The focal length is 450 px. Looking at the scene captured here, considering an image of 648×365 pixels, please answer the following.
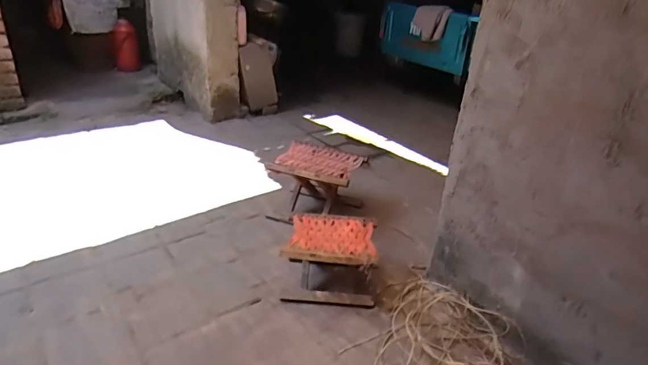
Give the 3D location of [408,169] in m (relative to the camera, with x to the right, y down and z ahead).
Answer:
(0.447, -0.071, 2.395)

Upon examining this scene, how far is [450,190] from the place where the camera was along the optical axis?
4.308 ft

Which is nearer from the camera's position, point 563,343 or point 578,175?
point 578,175

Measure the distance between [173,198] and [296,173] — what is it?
3.622 feet

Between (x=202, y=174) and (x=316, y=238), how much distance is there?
1348 mm

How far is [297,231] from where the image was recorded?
4.571 feet

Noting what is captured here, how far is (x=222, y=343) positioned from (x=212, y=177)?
1.390 metres

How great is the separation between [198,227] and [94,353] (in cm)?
63.3

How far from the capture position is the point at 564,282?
111.3cm

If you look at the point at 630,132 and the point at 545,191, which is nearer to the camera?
the point at 630,132

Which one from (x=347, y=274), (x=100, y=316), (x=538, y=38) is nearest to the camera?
(x=538, y=38)

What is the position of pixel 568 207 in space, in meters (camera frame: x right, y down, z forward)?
(0.568, 0.058, 1.052)

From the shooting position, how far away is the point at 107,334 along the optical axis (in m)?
1.224

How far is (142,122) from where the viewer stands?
2.690m

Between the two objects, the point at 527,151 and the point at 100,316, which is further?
the point at 100,316

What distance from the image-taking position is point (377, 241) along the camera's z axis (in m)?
1.774

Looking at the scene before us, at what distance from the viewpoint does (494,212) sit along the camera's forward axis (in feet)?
3.988

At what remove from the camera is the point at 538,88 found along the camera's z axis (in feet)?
3.347

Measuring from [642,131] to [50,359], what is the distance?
1.431 m

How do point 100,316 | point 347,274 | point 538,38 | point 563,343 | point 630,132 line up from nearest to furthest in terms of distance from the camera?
1. point 630,132
2. point 538,38
3. point 563,343
4. point 100,316
5. point 347,274

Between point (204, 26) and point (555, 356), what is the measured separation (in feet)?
7.452

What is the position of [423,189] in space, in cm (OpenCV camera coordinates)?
(47.0, 3.4, 214.0)

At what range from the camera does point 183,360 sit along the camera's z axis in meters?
1.167
